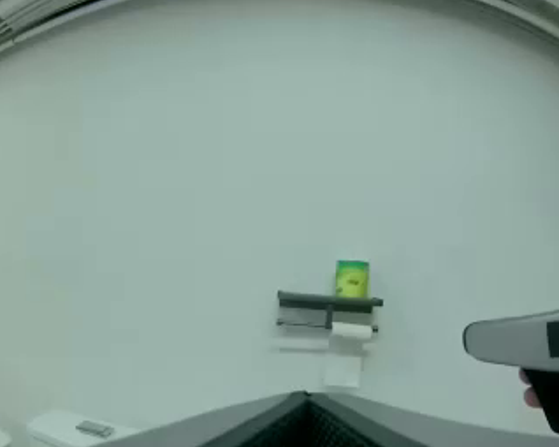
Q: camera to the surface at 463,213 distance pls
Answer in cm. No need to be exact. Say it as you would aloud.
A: Seventy-seven centimetres
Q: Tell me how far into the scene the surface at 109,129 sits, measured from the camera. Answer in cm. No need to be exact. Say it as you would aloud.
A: Ninety-eight centimetres
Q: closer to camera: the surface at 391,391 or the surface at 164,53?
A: The surface at 391,391
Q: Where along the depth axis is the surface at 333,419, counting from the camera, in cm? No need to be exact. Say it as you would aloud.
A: Seven centimetres
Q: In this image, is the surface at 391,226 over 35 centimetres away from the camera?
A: Yes
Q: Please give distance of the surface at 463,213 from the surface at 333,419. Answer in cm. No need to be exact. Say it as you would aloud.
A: Ninety-two centimetres
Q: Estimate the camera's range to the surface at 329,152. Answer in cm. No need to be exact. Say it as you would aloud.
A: Eighty-six centimetres
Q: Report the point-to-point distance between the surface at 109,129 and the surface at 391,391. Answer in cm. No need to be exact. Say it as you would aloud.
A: One hundred forty centimetres
